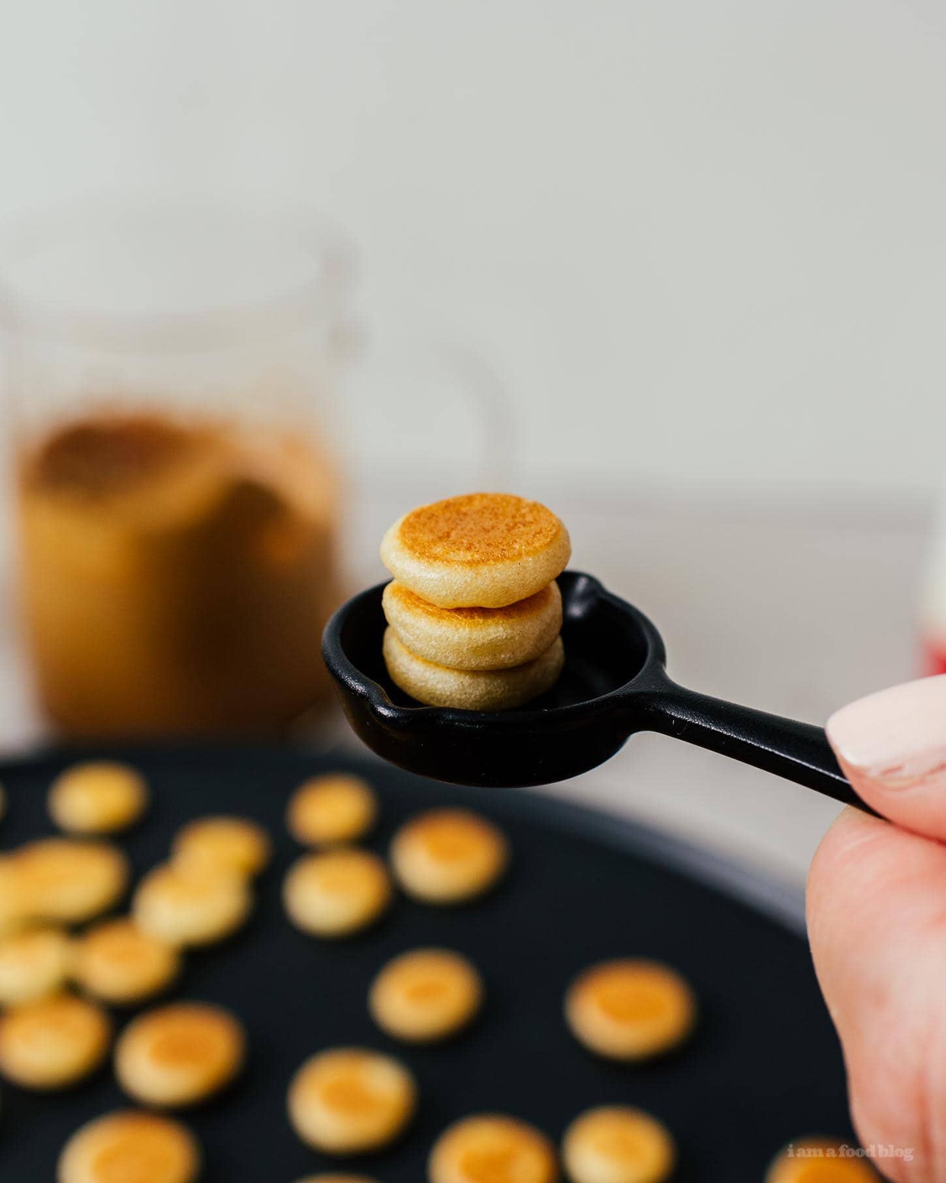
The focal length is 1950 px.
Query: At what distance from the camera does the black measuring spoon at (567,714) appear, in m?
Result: ~0.240 m
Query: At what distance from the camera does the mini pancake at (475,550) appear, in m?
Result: ~0.243 m
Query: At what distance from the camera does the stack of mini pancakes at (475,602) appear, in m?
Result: ~0.240 m
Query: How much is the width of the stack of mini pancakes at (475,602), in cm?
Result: ~2.2 cm
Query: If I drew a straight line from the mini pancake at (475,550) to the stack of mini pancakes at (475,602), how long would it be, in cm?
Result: ~0.7 cm
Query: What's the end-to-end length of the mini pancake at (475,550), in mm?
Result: ~24 mm
